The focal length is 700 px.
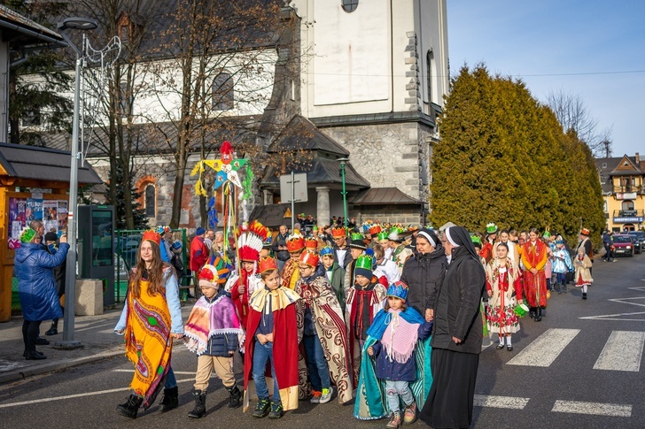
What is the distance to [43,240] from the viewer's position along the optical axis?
13.9m

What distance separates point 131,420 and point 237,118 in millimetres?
22361

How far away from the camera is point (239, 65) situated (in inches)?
968

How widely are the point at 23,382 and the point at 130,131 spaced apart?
1662 cm

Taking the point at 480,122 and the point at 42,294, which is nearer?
the point at 42,294

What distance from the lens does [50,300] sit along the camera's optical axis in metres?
10.2

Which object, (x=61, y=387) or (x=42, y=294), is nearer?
(x=61, y=387)

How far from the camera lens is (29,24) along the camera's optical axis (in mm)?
18246

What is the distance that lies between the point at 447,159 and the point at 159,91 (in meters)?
12.5

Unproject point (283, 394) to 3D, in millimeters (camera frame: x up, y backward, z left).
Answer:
(-1762, -6837, 386)

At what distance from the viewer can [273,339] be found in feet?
22.5

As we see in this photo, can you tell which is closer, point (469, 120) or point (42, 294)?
point (42, 294)

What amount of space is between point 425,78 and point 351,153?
5.60 metres

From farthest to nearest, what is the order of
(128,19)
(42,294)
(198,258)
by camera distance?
(128,19) > (198,258) > (42,294)

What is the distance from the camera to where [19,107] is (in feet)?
78.8

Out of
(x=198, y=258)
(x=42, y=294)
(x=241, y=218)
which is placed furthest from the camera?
(x=241, y=218)

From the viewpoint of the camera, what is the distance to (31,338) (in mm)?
10056

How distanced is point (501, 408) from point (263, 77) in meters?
21.9

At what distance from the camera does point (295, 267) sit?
7549mm

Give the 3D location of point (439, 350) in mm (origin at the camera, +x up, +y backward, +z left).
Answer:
(-1237, -6333, -1056)

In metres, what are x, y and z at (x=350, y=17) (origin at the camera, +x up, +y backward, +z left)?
(9.79, -34.61, -1.38)

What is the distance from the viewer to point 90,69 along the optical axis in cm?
1484

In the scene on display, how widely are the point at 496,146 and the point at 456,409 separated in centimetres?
2460
